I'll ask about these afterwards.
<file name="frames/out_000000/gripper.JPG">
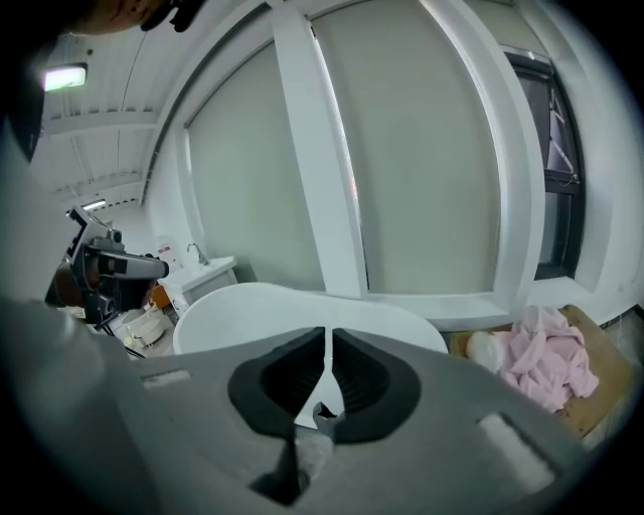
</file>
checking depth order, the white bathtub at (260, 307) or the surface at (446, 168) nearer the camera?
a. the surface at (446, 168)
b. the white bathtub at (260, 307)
a. the surface at (446, 168)

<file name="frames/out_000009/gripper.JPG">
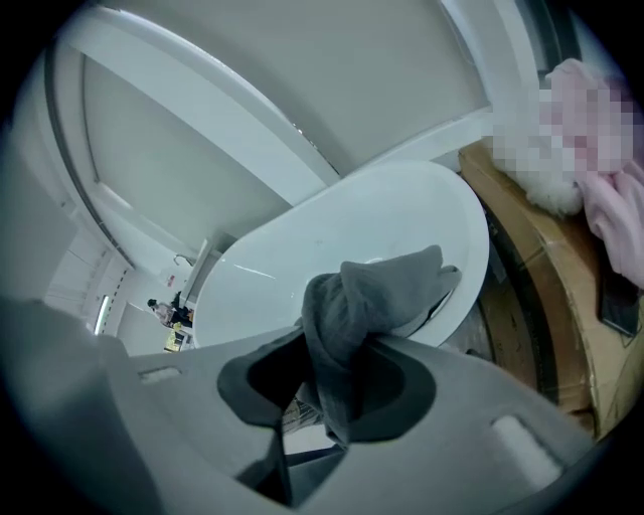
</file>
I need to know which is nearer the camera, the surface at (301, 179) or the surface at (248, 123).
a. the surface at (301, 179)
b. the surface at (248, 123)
b. the surface at (248, 123)

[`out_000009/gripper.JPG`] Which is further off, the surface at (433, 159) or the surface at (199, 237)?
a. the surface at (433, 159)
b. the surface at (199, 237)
b. the surface at (199, 237)

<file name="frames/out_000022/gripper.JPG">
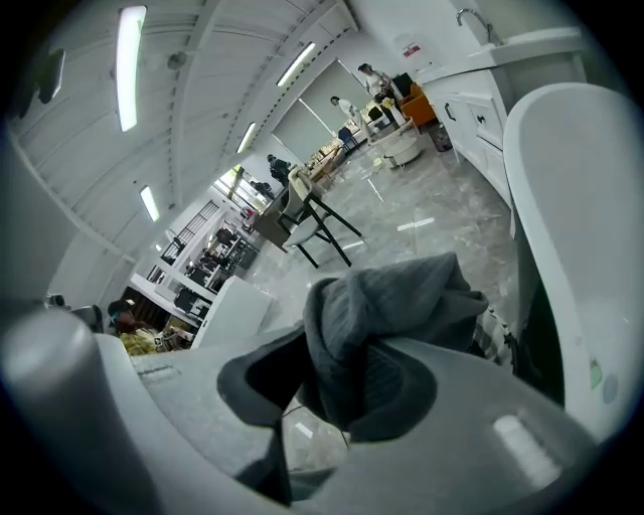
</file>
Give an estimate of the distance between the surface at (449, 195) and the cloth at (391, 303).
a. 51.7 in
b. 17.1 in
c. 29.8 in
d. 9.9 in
a. 51.7 in

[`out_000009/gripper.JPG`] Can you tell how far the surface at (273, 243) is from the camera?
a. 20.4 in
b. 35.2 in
b. 35.2 in

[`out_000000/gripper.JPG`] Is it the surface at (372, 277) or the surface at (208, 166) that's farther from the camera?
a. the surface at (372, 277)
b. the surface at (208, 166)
b. the surface at (208, 166)

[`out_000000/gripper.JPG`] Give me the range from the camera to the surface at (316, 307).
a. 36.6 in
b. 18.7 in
a. 36.6 in

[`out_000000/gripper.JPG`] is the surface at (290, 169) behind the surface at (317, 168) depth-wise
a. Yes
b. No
a. Yes

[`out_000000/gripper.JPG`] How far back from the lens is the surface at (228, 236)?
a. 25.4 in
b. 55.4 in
b. 55.4 in

